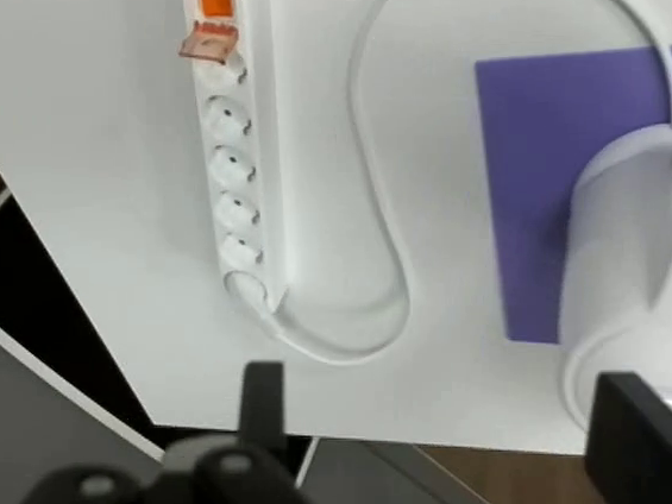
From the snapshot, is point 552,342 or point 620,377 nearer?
point 620,377

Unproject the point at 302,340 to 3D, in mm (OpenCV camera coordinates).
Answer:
(-32, 83, 812)

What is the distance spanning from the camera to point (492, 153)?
63.5 cm

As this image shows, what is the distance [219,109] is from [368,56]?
0.112 m

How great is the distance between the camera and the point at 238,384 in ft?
2.975

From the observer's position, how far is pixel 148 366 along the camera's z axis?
36.79 inches

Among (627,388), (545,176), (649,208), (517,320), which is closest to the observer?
(627,388)

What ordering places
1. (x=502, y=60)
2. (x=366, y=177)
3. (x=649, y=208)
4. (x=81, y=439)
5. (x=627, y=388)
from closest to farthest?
(x=627, y=388) < (x=649, y=208) < (x=502, y=60) < (x=366, y=177) < (x=81, y=439)

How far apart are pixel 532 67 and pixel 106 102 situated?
13.35 inches

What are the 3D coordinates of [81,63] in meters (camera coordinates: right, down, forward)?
(-0.202, -0.149, 0.693)

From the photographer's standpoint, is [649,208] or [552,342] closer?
[649,208]

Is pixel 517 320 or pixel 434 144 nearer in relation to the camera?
pixel 434 144

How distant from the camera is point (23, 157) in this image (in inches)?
30.88

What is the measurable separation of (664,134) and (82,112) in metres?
0.447

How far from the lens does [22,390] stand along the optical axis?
58.83 inches

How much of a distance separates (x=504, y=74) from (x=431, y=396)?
344mm

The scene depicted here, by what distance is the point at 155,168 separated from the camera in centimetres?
74.4

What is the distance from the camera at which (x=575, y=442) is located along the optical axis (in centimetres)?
80.6

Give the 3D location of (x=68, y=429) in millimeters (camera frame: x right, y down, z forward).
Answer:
(-477, 317, 1512)

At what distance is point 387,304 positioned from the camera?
76.6 centimetres

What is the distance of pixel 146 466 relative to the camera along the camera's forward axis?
1.526 meters

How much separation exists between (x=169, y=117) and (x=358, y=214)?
6.72 inches

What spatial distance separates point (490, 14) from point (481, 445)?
44.1cm
